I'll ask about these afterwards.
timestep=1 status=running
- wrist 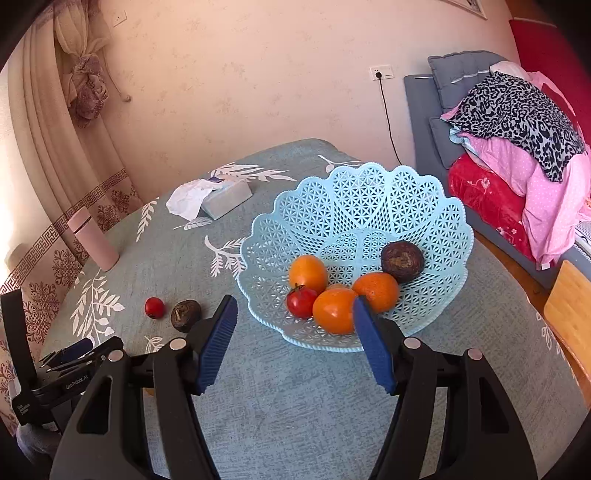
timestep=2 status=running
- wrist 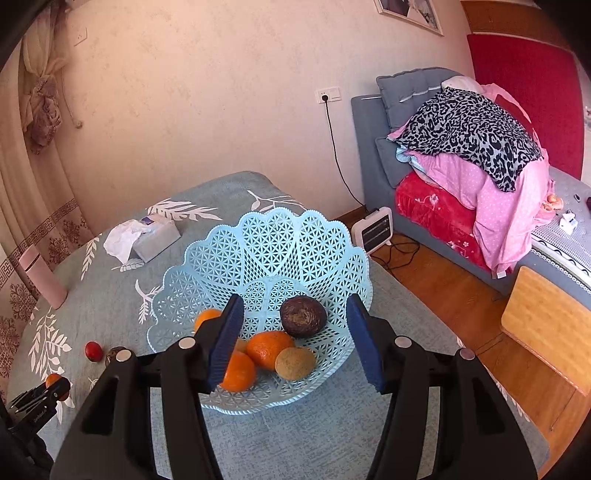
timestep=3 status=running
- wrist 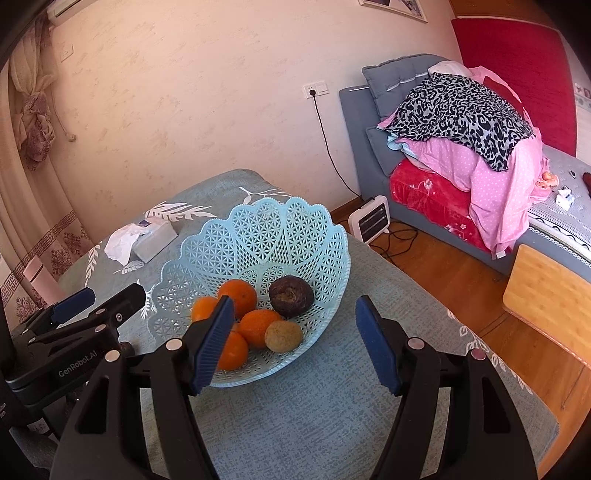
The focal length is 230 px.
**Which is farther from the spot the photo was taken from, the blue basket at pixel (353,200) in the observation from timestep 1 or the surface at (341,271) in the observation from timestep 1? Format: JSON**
{"answer": "blue basket at pixel (353,200) in the observation from timestep 1"}

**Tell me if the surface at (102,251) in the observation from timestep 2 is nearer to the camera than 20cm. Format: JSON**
{"answer": false}

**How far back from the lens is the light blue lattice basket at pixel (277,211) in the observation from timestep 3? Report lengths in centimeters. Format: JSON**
{"answer_cm": 27}

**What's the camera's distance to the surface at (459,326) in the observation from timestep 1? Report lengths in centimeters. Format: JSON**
{"answer_cm": 14}

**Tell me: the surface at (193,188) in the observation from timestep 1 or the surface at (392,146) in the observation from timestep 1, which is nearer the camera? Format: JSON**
{"answer": "surface at (193,188) in the observation from timestep 1"}

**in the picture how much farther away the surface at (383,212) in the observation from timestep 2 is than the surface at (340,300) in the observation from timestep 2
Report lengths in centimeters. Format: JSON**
{"answer_cm": 108}

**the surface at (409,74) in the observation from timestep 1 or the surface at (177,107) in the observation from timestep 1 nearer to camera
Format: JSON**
{"answer": "surface at (177,107) in the observation from timestep 1"}

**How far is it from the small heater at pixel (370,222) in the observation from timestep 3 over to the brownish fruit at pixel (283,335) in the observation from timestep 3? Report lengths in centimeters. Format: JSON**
{"answer_cm": 123}

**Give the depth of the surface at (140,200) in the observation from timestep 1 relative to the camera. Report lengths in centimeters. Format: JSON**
{"answer_cm": 100}

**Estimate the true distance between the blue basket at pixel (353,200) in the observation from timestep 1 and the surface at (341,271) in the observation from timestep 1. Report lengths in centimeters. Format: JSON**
{"answer_cm": 10}

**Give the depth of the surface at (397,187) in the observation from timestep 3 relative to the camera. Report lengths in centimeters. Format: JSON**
{"answer_cm": 124}

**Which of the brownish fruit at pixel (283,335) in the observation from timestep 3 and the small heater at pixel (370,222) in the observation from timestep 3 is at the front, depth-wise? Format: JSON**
{"answer": "brownish fruit"}

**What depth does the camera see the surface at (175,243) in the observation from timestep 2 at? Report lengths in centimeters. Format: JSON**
{"answer_cm": 39}

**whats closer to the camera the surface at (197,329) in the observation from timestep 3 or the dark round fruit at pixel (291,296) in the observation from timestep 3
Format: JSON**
{"answer": "surface at (197,329) in the observation from timestep 3"}

